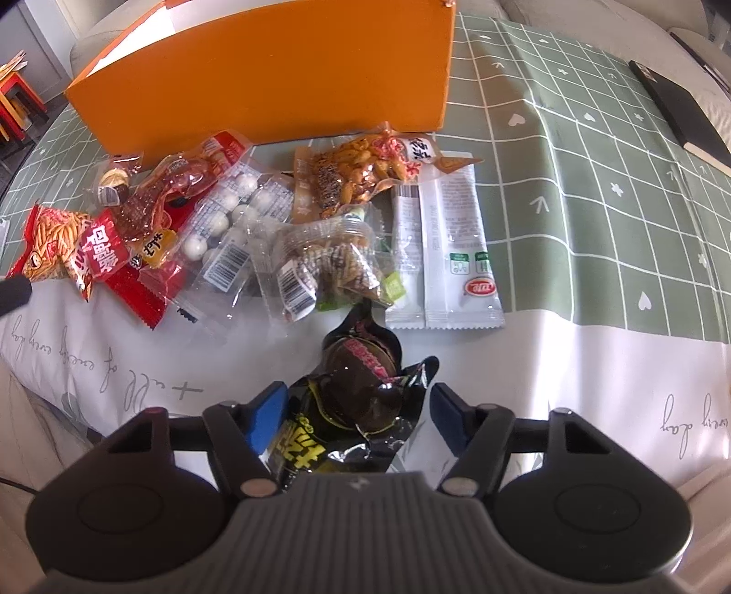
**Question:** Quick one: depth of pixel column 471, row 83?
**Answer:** It's about 0.264 meters away.

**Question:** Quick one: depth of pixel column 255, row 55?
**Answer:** It's about 0.168 meters away.

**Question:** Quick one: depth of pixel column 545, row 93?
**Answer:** It's about 0.245 meters away.

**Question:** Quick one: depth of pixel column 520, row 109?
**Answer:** It's about 0.232 meters away.

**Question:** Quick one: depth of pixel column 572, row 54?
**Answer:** It's about 0.302 meters away.

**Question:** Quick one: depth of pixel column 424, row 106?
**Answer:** It's about 0.215 meters away.

